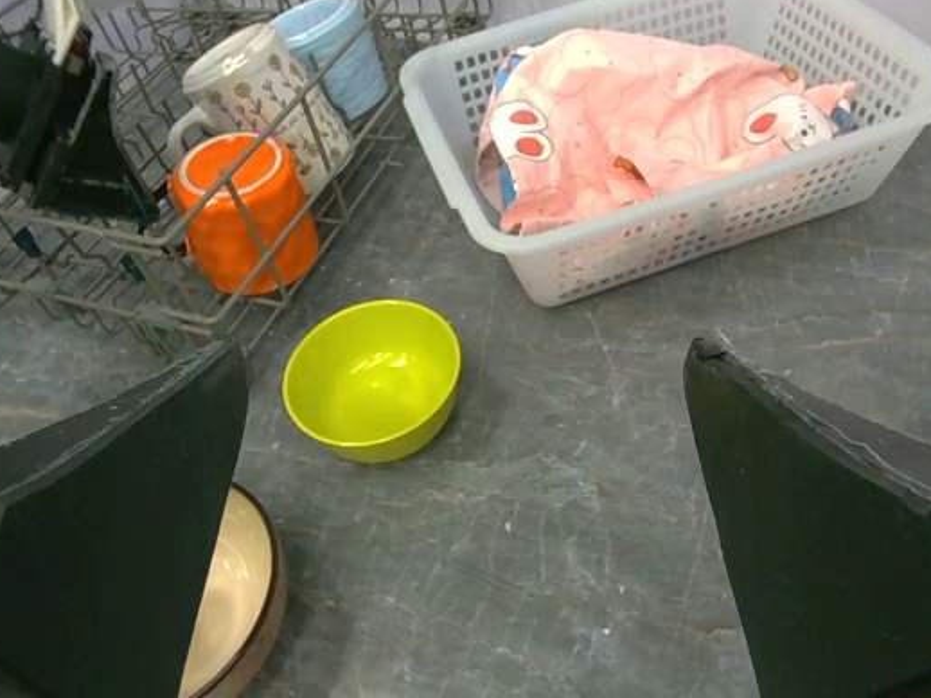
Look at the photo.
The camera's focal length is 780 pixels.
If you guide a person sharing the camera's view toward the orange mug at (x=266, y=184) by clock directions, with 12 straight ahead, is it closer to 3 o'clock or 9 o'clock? 9 o'clock.
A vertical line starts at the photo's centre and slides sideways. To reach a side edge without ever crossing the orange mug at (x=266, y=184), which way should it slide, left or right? Right.
